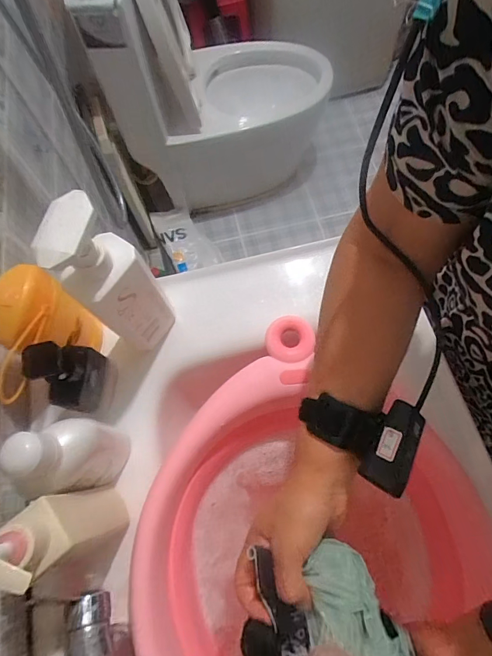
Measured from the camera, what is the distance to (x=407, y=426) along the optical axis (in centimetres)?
32.6

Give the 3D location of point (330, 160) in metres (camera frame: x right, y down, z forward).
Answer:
(0.333, -0.667, 1.499)

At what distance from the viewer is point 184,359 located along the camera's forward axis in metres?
0.52

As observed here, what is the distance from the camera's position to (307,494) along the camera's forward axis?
33.5 cm

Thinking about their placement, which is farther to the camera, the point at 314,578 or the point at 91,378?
the point at 91,378

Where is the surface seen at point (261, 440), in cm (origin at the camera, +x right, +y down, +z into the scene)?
(2.0, 14.2, 51.7)

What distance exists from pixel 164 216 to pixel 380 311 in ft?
3.95

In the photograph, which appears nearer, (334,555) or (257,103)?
(334,555)

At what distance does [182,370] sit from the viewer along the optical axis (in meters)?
0.52

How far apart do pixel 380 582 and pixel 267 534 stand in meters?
0.22

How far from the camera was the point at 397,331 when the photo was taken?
0.35 meters

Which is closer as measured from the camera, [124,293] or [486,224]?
[486,224]

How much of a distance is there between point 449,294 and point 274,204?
3.491 ft

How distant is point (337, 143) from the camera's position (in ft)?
4.93

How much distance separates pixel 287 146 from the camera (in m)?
1.39

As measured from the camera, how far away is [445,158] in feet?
0.73

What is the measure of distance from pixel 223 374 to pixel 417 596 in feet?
1.09

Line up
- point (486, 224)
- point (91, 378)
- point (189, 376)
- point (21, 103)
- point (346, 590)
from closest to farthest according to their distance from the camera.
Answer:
point (486, 224)
point (346, 590)
point (91, 378)
point (189, 376)
point (21, 103)

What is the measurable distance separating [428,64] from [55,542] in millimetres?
402

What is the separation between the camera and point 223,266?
544 mm

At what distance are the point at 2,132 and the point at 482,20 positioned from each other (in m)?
0.60

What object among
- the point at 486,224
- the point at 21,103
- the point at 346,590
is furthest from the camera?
the point at 21,103

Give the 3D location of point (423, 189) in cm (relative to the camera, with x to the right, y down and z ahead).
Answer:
(11.9, -9.3, 25.4)
